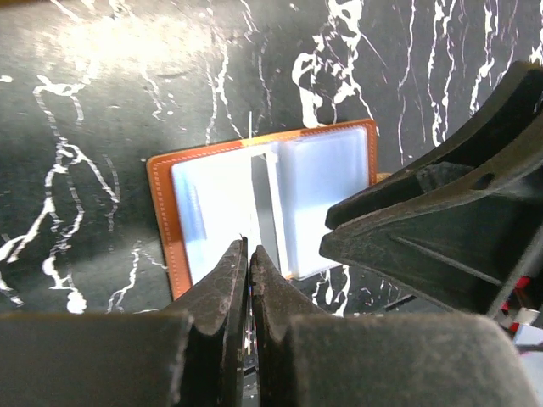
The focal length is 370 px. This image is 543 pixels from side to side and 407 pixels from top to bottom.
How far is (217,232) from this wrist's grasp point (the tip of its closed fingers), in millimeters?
76

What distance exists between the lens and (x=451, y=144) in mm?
188

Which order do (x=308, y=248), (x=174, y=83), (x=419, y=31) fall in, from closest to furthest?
(x=174, y=83)
(x=308, y=248)
(x=419, y=31)

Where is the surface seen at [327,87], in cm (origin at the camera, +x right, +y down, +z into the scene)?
(3.7, -7.8, 25.0)

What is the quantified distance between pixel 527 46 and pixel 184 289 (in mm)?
385

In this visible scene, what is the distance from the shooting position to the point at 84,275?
193 mm

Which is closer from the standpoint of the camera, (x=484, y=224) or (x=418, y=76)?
(x=484, y=224)

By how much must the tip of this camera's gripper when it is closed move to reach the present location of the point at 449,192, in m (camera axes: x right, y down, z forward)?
(0.082, -0.023, 0.004)

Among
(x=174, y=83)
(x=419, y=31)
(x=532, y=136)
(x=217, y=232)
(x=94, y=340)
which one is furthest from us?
(x=419, y=31)

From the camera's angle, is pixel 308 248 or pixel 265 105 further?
pixel 308 248

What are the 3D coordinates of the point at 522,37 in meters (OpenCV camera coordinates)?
(0.234, -0.155, 0.353)

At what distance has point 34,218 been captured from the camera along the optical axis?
6.89 inches

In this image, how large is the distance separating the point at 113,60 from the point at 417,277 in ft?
0.60

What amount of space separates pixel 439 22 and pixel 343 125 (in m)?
0.12

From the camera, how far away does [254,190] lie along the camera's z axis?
230 millimetres

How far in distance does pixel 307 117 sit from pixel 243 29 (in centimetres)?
6.9

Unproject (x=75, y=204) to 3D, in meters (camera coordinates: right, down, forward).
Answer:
(-0.101, 0.001, 0.184)

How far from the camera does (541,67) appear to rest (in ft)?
0.53

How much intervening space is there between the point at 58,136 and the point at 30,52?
3.8 cm

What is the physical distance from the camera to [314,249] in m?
0.26

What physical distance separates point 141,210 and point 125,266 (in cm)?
3.4

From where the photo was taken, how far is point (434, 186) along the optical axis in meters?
0.19

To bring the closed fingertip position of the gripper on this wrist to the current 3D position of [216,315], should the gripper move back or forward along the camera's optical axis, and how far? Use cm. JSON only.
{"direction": "back", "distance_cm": 7.2}

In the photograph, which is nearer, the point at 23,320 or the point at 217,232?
the point at 23,320

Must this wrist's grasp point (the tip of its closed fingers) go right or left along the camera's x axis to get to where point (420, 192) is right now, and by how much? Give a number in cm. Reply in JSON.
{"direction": "right", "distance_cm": 8.6}

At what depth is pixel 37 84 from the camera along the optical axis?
0.539 ft

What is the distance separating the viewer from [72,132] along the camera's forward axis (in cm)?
17.6
